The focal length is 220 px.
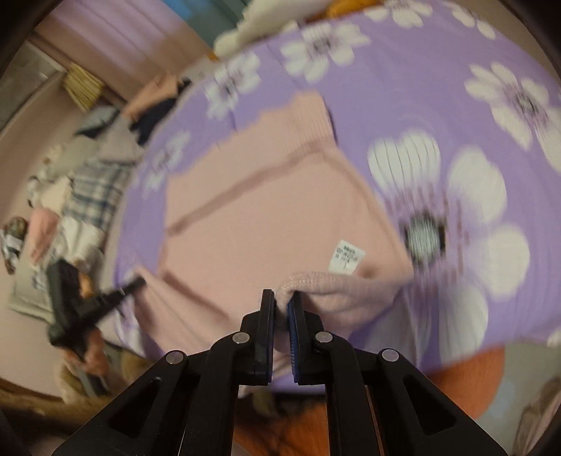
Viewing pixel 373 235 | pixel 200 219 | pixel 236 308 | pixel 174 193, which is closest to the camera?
pixel 373 235

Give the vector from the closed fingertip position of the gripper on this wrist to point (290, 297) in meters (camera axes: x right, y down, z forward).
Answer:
(0.004, -0.007, -0.021)

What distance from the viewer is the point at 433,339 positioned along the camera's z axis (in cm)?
13.1

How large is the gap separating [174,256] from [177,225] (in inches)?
2.27

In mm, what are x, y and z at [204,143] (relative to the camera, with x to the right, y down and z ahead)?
(-188, -245, 481)

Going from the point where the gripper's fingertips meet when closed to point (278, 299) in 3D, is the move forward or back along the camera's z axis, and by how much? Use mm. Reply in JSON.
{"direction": "back", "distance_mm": 19}

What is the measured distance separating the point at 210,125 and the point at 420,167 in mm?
535

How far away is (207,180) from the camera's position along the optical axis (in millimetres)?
377

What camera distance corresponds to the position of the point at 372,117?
0.245 metres

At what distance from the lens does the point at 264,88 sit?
0.427 m

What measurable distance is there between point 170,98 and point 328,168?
77.3 cm

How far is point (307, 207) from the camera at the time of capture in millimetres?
240

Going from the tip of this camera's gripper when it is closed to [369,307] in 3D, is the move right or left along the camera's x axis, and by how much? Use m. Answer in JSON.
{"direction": "right", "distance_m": 0.057}

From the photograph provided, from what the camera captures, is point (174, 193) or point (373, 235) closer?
point (373, 235)

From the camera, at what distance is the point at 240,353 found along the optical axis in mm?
72

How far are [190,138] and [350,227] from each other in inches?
22.51

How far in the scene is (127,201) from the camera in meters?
0.703

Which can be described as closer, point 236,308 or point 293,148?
point 236,308

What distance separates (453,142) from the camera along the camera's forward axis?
17.2 centimetres

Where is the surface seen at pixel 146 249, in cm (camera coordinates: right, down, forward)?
(-31.0, 2.0, 43.5)

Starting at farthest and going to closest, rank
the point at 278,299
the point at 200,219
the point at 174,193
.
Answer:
the point at 174,193
the point at 200,219
the point at 278,299

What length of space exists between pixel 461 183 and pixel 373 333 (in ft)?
0.570

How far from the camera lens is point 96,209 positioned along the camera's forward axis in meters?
0.683

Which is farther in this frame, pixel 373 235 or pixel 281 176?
pixel 281 176

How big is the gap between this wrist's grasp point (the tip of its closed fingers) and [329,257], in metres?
0.092

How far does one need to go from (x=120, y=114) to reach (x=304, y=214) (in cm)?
155.5

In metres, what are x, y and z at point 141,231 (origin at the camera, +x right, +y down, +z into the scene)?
(-0.372, -0.025, 0.495)
